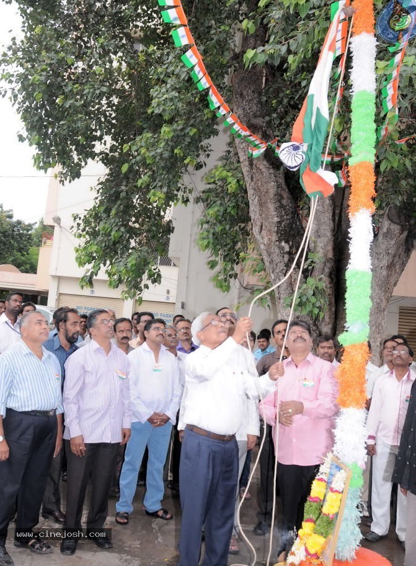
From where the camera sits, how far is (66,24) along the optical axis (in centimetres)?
907

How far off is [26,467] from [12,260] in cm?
3841

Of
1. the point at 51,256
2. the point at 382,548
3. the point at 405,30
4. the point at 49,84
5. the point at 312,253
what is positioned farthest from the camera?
the point at 51,256

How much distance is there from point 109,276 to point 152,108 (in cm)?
297

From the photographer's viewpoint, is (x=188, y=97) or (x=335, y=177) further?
(x=188, y=97)

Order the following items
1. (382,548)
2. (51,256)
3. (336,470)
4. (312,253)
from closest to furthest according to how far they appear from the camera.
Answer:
(336,470)
(382,548)
(312,253)
(51,256)

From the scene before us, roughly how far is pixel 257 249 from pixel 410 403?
194 inches

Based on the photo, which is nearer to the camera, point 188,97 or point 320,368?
point 320,368

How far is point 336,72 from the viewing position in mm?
4831

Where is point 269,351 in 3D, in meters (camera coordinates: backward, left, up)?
(-7.72, -0.90, -1.00)

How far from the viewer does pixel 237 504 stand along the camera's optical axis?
567 cm

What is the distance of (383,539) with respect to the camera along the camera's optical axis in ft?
17.4

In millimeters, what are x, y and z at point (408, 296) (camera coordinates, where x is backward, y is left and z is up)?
(-13608, -5180, -360)

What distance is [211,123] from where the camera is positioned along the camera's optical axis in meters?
8.30

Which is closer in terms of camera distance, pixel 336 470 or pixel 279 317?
pixel 336 470

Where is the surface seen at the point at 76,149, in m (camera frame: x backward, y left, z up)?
(-9.38, 2.31, 2.35)

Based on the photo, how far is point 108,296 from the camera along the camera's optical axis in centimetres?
2581

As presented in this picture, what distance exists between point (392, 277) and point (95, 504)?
4.82m

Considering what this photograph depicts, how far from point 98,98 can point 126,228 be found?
2195 mm

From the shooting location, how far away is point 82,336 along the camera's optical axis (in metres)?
7.87

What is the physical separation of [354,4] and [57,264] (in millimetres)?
23787

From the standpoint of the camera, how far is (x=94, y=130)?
30.2 feet

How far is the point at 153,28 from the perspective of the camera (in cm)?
962
